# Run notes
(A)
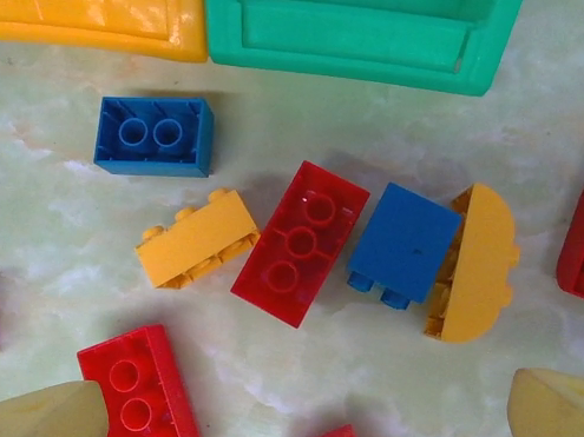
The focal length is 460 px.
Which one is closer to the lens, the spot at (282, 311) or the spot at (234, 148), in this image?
The spot at (282, 311).
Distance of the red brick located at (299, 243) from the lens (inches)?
7.7 inches.
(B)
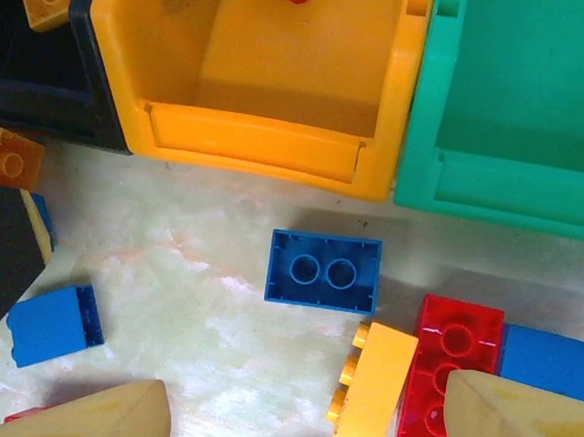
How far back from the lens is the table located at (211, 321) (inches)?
8.9 inches.
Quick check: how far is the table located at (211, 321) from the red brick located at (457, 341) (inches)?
4.5 inches.
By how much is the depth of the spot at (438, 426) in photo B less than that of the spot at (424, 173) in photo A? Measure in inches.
1.3 inches.
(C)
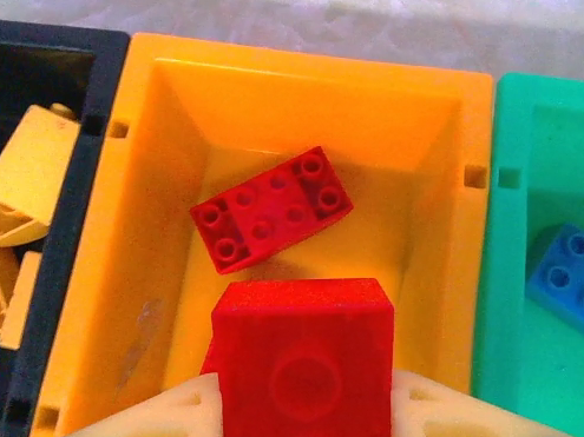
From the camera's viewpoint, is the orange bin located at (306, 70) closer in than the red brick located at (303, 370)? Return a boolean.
False
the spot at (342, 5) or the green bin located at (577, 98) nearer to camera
The green bin located at (577, 98).
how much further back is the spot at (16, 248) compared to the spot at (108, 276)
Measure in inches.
2.8 inches.
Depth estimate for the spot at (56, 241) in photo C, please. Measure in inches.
5.6 inches.
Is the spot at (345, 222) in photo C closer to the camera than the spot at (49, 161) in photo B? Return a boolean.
True
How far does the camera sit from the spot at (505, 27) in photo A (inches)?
6.8 inches.
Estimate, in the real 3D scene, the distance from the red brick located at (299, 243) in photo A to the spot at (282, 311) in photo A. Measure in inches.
1.2 inches.
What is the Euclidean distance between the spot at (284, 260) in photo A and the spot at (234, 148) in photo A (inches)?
2.6 inches.
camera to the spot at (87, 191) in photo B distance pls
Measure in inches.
9.8 inches.
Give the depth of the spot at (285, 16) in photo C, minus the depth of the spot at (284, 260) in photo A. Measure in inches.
1.9 inches.
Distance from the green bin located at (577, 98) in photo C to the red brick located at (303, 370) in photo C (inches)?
4.9 inches.
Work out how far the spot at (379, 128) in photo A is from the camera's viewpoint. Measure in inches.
8.7 inches.
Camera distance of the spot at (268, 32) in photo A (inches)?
7.5 inches.
